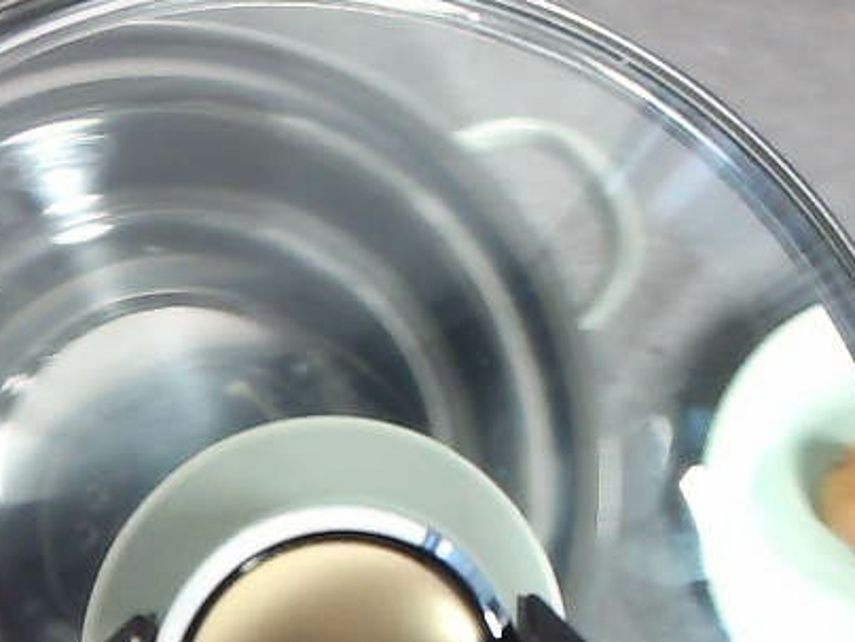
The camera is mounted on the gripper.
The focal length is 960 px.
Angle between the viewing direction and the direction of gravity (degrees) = 17
